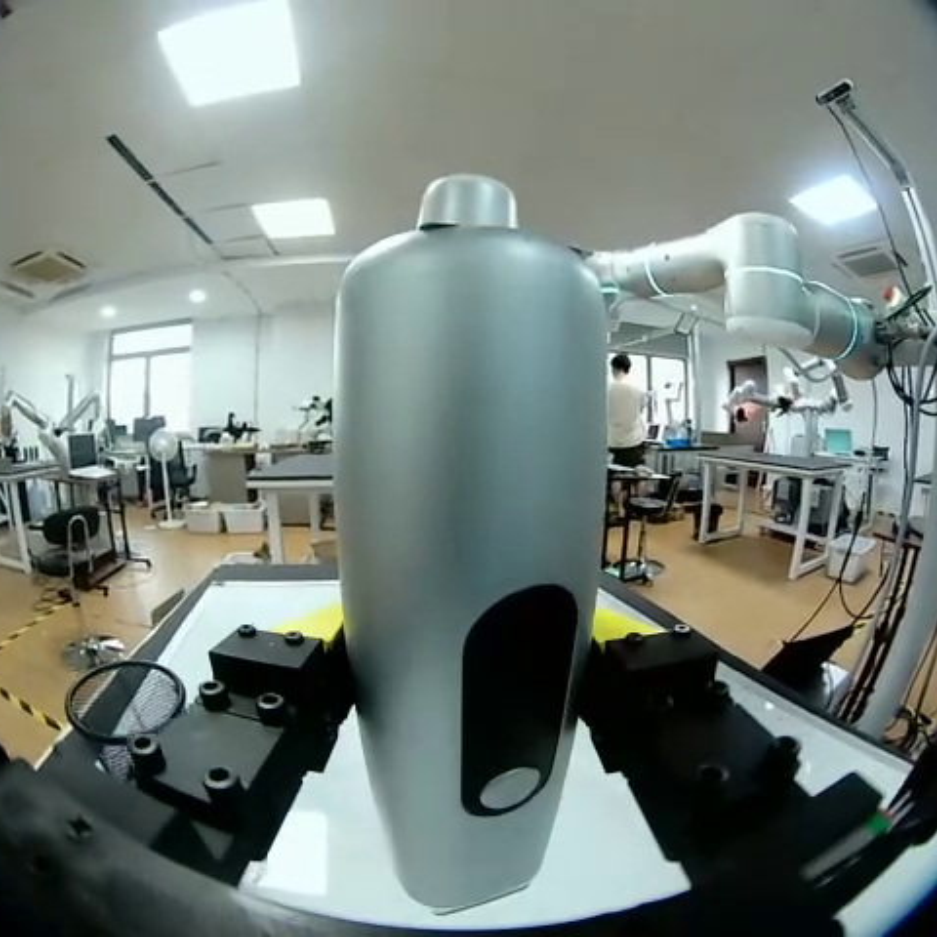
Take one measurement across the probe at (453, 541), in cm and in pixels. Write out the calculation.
Actual span ≈ 5.2 cm
Endpoints: (340, 541), (600, 541)
Span in pixels = 600 - 340 = 260 px
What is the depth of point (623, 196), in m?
2.441
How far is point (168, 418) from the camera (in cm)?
455.8
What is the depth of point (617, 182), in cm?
226.1
